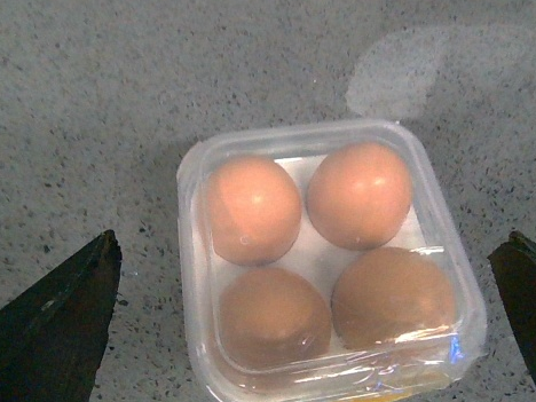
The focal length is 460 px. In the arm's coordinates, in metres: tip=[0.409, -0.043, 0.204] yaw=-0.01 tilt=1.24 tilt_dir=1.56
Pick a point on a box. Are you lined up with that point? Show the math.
Box: pixel (384, 371)
Spot straight below the gripper: (287, 333)
Gap right in the image ~ 0.031 m
Gap up in the image ~ -0.009 m
Image right, in the arm's axes = (cos(yaw), sin(yaw)) = (cos(-0.01), sin(-0.01)) = (1.000, -0.010)
Image up, in the arm's axes = (-sin(yaw), cos(yaw)) = (0.010, 1.000)
Move = gap right * image right + gap up * image up = 0.031 * (1.000, -0.010) + (-0.009) * (0.010, 1.000) = (0.031, -0.009) m
Goal = tip + move = (0.409, -0.043) + (0.031, -0.009) = (0.440, -0.052) m
Length of the move = sqrt(0.031**2 + (-0.009)**2) = 0.032 m
Lined up (within 0.02 m)? 0.032 >= 0.02, so no
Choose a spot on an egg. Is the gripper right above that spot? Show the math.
Egg: pixel (361, 190)
Spot straight below the gripper: (287, 333)
Gap right in the image ~ 0.028 m
Gap up in the image ~ 0.053 m
Image right, in the arm's axes = (cos(yaw), sin(yaw)) = (cos(-0.01), sin(-0.01)) = (1.000, -0.010)
Image up, in the arm's axes = (-sin(yaw), cos(yaw)) = (0.010, 1.000)
Move = gap right * image right + gap up * image up = 0.028 * (1.000, -0.010) + 0.053 * (0.010, 1.000) = (0.029, 0.053) m
Goal = tip + move = (0.409, -0.043) + (0.029, 0.053) = (0.438, 0.010) m
Length of the move = sqrt(0.029**2 + 0.053**2) = 0.060 m
Lined up (within 0.02 m)? 0.060 >= 0.02, so no
